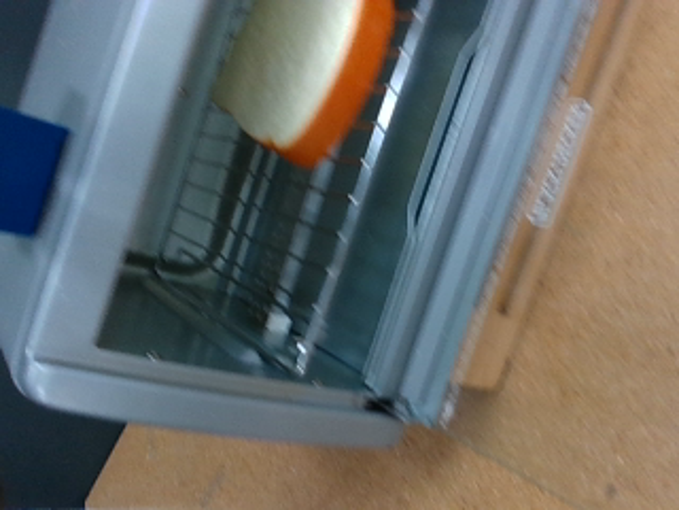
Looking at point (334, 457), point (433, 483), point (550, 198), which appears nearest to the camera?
point (550, 198)

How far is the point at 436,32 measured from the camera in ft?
1.164

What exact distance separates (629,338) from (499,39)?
161mm

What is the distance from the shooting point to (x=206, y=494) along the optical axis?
0.604m

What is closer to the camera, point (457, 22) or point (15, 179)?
point (15, 179)

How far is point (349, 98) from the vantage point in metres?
0.308

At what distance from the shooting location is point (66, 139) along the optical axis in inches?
10.82

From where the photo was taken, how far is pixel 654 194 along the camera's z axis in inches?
12.97

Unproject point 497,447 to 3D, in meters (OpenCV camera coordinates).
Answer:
(0.082, 0.108, 0.365)

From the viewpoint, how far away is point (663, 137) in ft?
1.093

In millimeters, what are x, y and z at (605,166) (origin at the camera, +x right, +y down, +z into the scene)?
(139, -47, 355)

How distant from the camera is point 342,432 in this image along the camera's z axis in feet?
1.025

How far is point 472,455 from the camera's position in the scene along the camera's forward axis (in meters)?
0.380

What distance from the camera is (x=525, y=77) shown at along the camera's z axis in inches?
12.66

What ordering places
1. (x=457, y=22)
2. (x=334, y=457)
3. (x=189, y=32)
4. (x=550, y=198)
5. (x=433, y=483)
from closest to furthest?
(x=189, y=32), (x=550, y=198), (x=457, y=22), (x=433, y=483), (x=334, y=457)

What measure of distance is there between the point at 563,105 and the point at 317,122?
117 millimetres

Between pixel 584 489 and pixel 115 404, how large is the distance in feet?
0.736

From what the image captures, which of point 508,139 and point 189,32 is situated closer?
point 189,32

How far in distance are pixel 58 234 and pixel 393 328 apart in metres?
0.161

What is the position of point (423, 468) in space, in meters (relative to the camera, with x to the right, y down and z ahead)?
(0.045, 0.134, 0.406)

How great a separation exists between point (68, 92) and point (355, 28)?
13.3 cm

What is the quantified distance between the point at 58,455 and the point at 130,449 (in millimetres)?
103

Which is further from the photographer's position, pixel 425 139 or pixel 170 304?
pixel 170 304
